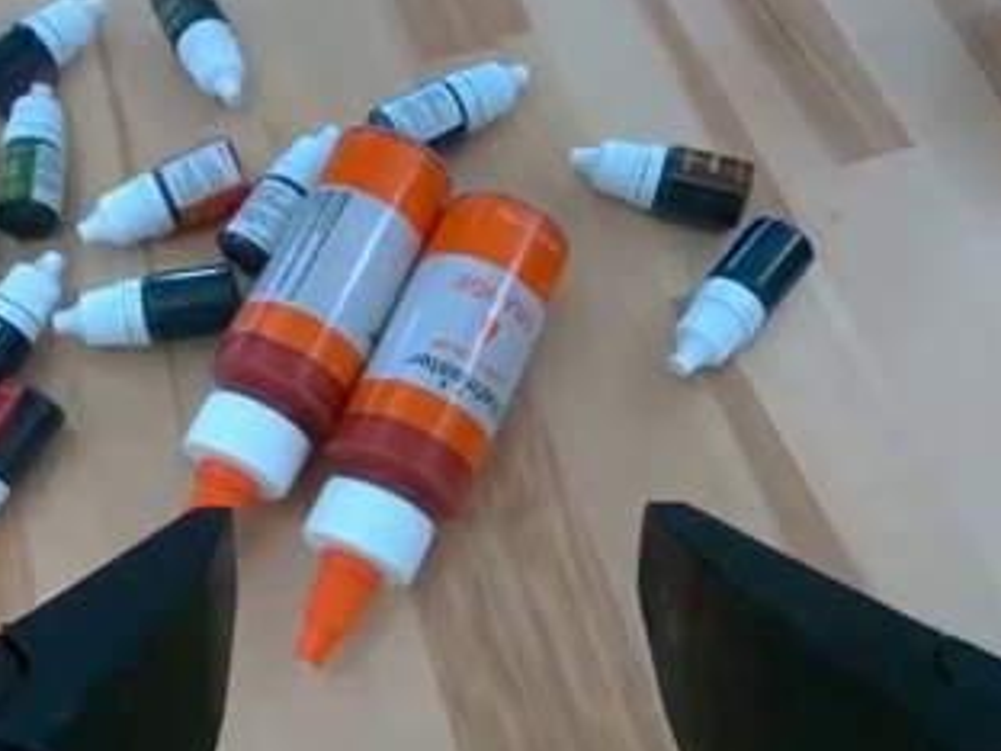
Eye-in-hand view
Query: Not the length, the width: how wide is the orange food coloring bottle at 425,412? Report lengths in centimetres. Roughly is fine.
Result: 3
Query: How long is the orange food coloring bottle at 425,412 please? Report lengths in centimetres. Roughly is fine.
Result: 12
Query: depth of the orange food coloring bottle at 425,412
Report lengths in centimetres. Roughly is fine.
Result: 23
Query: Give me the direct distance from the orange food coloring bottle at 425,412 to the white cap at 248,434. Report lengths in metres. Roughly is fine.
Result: 0.04
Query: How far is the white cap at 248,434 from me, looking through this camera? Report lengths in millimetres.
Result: 237
